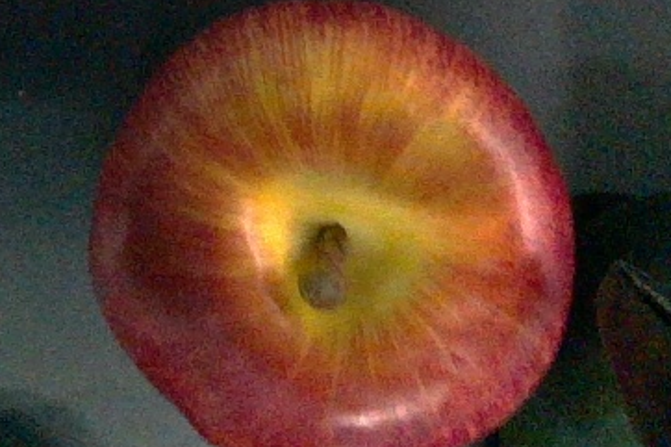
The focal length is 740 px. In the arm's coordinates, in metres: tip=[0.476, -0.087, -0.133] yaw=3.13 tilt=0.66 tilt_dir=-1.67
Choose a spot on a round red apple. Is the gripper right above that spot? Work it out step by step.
Round red apple: pixel (329, 230)
Where the gripper would land: (292, 285)
Gap right in the image ≈ 0.005 m
Gap up in the image ≈ 0.007 m
Image right, in the arm's axes = (cos(yaw), sin(yaw)) = (cos(3.13), sin(3.13)) = (-1.000, 0.012)
Image up, in the arm's axes = (-sin(yaw), cos(yaw)) = (-0.012, -1.000)
Move = gap right × image right + gap up × image up = 0.005 × (-1.000, 0.012) + 0.007 × (-0.012, -1.000) = (-0.005, -0.007) m
Goal = tip + move = (0.476, -0.087) + (-0.005, -0.007) = (0.471, -0.094) m
Distance to move = √((-0.005)² + (-0.007)²) = 0.009 m
Lined up (within 0.02 m)? 0.009 < 0.02, so yes
